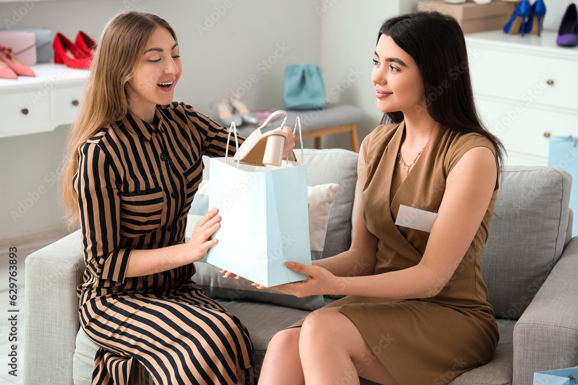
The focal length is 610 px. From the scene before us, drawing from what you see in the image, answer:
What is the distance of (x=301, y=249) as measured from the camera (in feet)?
4.55

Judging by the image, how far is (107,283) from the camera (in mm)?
1630

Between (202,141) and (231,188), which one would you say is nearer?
(231,188)

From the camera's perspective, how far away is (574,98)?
3.38 m

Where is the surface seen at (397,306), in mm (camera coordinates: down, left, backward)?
(282, -267, -1503)

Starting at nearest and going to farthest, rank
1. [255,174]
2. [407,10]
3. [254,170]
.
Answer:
[255,174]
[254,170]
[407,10]

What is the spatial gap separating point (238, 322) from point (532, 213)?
916 mm

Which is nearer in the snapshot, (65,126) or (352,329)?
(352,329)

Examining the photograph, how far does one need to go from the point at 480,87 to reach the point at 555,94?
18.7 inches

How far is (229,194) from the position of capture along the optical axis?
1404 mm

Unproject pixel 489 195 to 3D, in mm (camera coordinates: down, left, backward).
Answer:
(7, -486, -1477)

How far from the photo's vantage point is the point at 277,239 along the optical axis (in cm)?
135

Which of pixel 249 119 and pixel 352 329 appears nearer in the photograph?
pixel 352 329

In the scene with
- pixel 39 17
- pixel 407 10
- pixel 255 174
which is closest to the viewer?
pixel 255 174

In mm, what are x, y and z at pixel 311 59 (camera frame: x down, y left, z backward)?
(-997, -171, -4578)

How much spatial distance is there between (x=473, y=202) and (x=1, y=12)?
2667mm

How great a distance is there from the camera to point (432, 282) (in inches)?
57.4

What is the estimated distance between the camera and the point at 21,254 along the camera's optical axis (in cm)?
330

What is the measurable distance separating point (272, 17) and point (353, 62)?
65 cm

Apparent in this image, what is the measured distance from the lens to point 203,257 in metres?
1.49

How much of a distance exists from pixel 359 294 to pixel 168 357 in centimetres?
49

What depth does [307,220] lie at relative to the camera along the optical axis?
1.40 m

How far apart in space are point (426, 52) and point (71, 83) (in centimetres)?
201
